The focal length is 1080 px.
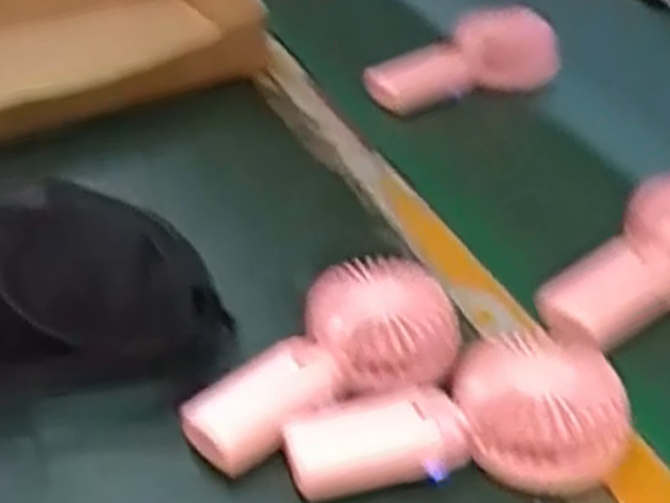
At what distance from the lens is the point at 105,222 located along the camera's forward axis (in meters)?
0.664

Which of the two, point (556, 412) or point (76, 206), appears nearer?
point (556, 412)

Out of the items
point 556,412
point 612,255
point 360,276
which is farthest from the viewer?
point 612,255

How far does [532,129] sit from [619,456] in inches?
17.71

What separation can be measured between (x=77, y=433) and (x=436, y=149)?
0.489 meters

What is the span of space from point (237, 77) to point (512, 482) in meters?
0.468

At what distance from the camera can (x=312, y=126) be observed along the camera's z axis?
905mm

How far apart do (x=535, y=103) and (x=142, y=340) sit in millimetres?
488

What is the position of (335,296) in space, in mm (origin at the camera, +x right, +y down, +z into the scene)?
(-1, 28, 679)

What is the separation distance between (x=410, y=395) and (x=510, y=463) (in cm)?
6.2

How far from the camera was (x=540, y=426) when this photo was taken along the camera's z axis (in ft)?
1.938

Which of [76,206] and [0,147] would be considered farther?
[0,147]

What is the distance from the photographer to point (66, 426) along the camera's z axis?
2.048ft

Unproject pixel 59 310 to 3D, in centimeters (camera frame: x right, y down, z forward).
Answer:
(-16.8, 3.7, 64.4)

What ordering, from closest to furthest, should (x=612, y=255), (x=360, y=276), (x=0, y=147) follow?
(x=360, y=276)
(x=612, y=255)
(x=0, y=147)

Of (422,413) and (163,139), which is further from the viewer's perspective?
(163,139)

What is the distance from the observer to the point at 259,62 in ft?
3.045

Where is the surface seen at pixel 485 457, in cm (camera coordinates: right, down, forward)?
(7.9, 11.0, 59.9)

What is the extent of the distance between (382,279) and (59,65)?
1.863 feet

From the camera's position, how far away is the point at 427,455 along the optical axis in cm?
59.9

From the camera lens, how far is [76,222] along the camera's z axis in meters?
0.664

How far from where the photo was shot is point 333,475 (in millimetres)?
590

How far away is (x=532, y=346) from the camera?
62.7cm
